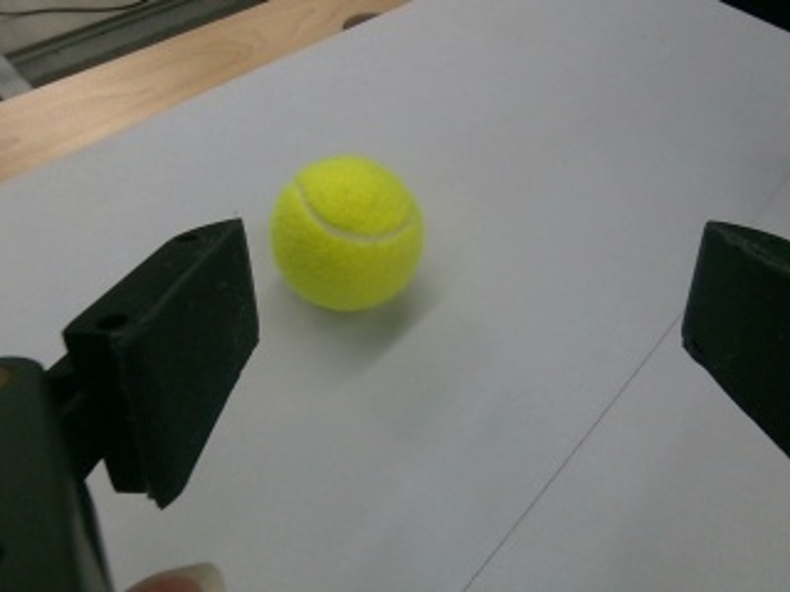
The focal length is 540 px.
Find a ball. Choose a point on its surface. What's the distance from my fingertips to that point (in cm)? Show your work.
Where the fingertips would meet: pixel (460, 273), depth ≈ 10.8 cm
Ball: pixel (349, 230), depth ≈ 20.5 cm
Forward = object depth - fingertip depth = 20.5 - 10.8 = 9.7 cm
Right of the fingertips ≈ -3.8 cm
Down from the fingertips ≈ -2.0 cm
Total distance = √(forward² + right² + down²) = √(9.7² + (-3.8)² + (-2.0)²) = 10.6 cm
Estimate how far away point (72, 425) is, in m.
0.066
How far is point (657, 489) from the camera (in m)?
0.217
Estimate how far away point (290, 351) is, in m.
0.235
